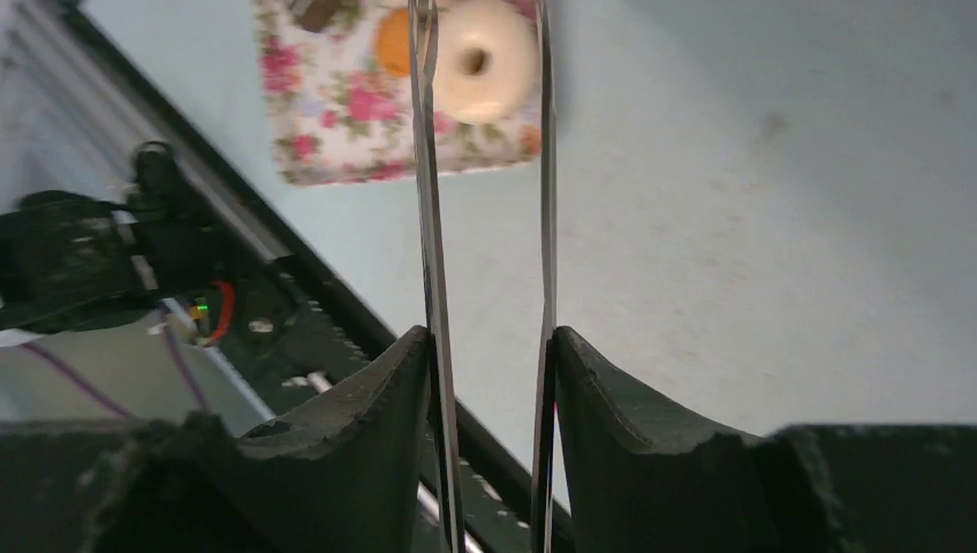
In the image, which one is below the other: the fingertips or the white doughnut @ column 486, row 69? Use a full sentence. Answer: In the image, the fingertips are below the white doughnut @ column 486, row 69.
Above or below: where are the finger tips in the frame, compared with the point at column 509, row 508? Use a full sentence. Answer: In the frame, the finger tips are above the point at column 509, row 508.
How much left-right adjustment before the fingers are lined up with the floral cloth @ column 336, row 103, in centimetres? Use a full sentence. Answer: Measured sideways from the fingers, the position of the floral cloth is 11.1 cm to the left.
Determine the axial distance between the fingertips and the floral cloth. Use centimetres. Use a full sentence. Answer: In the gripper's forward direction, the gap from the tips to the floral cloth measures 24.0 cm.
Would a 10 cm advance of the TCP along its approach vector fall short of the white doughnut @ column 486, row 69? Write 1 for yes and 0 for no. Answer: 1
